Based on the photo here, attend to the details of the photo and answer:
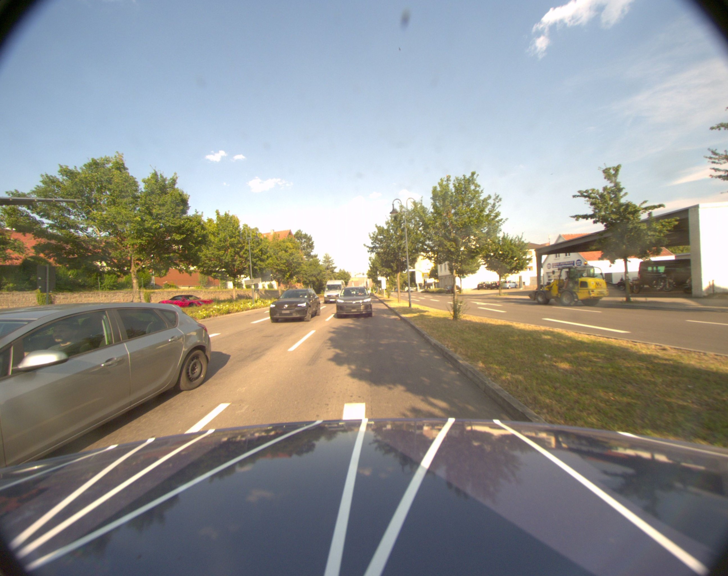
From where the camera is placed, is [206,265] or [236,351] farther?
[206,265]

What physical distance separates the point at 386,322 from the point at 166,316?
897cm

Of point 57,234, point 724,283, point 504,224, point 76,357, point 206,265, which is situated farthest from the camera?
point 206,265

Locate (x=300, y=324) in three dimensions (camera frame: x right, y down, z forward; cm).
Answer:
(-313, 160, 1225)

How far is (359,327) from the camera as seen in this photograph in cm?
1066

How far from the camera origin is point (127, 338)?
3.36 m

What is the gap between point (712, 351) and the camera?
214 inches

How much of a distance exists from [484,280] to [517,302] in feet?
109

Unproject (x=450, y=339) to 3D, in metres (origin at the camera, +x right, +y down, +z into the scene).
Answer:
(2.36, 1.33, 7.06)

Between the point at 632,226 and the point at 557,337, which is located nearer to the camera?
the point at 557,337

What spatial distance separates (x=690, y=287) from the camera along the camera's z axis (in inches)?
579

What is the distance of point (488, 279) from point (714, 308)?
40.4m

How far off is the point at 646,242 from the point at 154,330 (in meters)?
21.0

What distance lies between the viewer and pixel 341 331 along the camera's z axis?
988 cm

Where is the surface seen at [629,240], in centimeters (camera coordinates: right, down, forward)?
(1507, -285, 1460)

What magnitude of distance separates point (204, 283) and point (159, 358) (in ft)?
117

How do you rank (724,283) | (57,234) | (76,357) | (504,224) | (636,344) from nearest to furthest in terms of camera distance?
(76,357)
(636,344)
(504,224)
(57,234)
(724,283)

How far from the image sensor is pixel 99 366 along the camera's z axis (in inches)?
107

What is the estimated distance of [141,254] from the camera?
40.2 feet

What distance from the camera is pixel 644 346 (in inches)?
236

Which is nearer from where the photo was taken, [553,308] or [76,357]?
[76,357]

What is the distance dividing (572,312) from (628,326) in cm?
447

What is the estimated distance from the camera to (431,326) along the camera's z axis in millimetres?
9380
